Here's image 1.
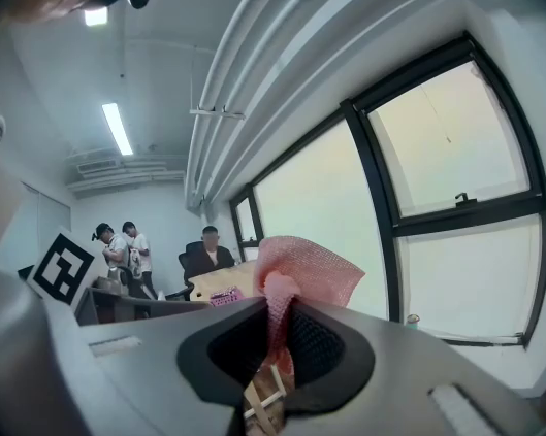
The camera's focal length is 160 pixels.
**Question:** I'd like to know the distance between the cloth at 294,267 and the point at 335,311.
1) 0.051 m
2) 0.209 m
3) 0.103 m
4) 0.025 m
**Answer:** 1

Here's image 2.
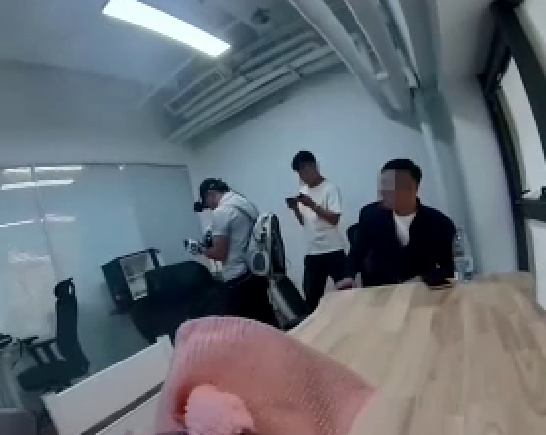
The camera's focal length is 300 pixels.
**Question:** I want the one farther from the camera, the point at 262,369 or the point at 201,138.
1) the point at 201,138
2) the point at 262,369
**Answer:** 1

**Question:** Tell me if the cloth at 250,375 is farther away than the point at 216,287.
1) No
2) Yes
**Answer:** 1

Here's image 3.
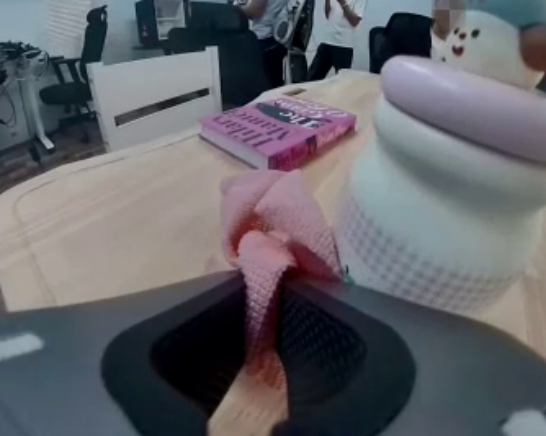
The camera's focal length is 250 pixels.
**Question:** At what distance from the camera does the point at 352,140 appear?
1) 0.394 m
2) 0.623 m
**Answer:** 1

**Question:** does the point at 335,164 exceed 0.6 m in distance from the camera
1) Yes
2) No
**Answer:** 2

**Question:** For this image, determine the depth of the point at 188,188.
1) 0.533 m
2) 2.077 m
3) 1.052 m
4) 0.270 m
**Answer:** 4

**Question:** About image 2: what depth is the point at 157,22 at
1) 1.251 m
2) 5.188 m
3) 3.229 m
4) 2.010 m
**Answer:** 4

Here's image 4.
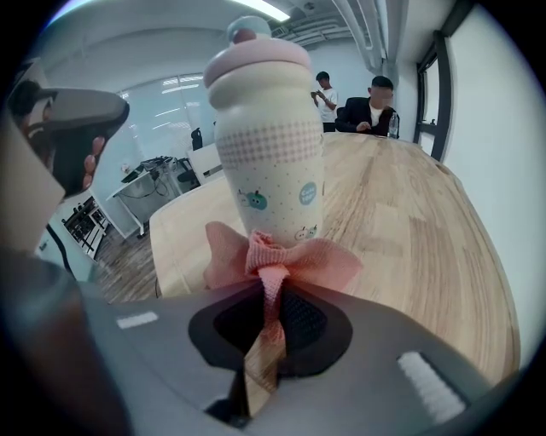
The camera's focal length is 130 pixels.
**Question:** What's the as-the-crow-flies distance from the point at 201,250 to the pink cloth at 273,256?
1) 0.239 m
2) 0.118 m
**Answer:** 2

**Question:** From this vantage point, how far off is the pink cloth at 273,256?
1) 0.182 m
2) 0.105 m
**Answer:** 2

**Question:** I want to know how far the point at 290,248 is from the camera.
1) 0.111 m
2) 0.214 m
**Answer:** 1

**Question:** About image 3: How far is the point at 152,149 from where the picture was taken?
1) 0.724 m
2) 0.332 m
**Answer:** 2

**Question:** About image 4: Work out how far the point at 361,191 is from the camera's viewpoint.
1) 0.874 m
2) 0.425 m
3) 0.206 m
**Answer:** 3

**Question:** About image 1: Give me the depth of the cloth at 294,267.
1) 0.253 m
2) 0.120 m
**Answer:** 2

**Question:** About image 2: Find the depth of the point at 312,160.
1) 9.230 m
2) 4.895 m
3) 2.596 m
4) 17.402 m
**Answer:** 3

